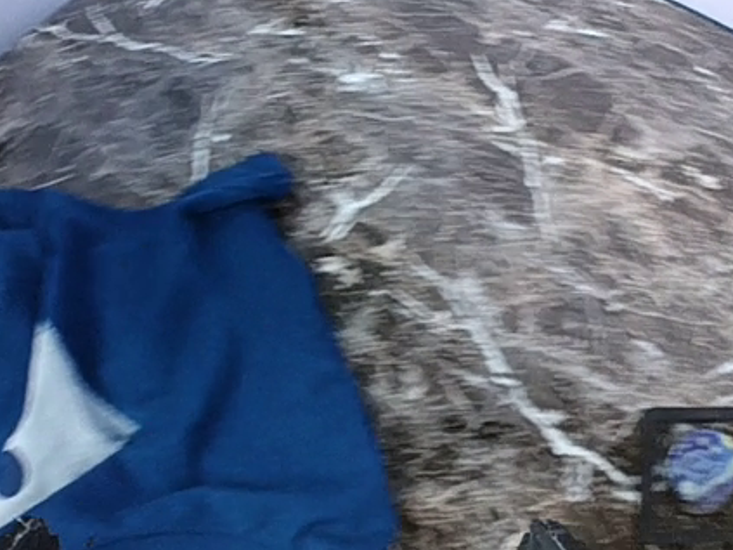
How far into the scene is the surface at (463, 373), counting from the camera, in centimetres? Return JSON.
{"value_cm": 31.4}
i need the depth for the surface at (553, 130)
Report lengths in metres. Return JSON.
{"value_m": 0.384}
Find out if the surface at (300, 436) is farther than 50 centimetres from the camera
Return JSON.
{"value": false}
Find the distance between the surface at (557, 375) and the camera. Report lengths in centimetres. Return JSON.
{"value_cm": 30.6}
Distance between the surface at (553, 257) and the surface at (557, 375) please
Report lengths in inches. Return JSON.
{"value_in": 2.8}
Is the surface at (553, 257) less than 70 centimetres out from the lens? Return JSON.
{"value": true}
